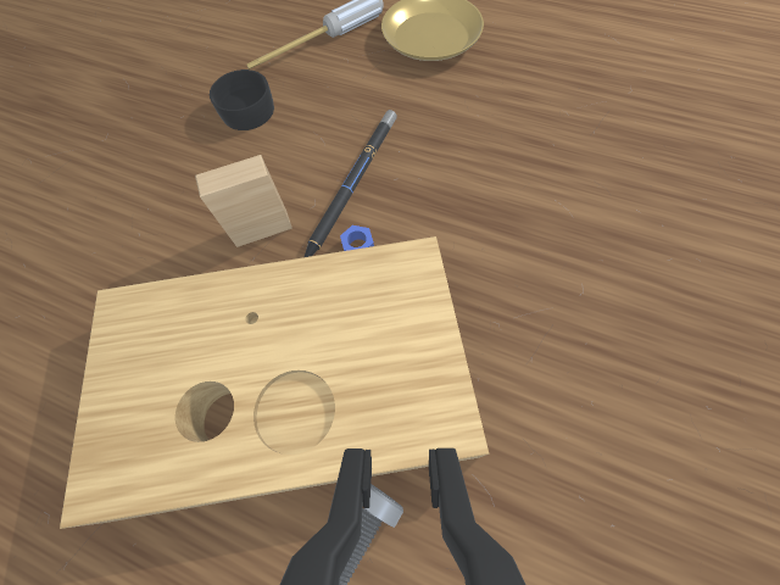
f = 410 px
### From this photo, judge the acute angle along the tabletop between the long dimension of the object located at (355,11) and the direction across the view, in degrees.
approx. 36 degrees

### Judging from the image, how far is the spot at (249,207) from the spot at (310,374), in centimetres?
approx. 10.9 cm

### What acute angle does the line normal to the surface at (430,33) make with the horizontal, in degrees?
approx. 90 degrees

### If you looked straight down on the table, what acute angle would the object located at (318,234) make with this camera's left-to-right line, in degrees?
approx. 66 degrees

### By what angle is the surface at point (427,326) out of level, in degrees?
approx. 0 degrees

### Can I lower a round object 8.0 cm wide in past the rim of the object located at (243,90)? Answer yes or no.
no

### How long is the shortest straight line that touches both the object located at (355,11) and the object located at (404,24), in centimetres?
approx. 1.1 cm

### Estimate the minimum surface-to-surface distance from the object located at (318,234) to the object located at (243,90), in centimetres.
approx. 8.4 cm

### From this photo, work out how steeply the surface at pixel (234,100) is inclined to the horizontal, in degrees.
approx. 1 degree

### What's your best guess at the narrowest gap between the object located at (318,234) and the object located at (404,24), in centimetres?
approx. 5.6 cm

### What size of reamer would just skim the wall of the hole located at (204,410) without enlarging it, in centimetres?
approx. 2.9 cm

